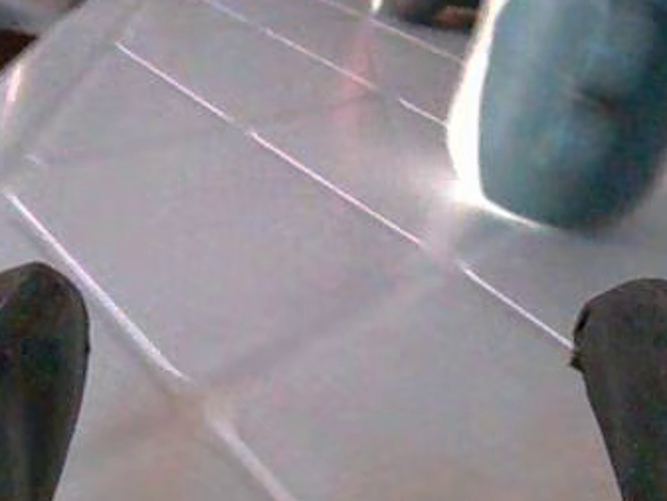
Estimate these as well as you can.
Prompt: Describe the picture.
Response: Two dark gripper fingers frame a pale, shiny tiled surface with bright lines, and a blurry teal rounded object sits at the upper right.

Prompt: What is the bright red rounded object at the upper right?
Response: It's teal, not red; what it is isn't clear.

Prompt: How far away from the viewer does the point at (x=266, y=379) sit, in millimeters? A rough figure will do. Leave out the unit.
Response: 185

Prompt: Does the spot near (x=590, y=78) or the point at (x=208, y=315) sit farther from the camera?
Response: spot near (x=590, y=78)

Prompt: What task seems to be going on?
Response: The gripper may be approaching something to pick it up, but the task isn't clear.

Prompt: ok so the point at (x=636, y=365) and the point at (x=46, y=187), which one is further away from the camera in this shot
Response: point at (x=46, y=187)

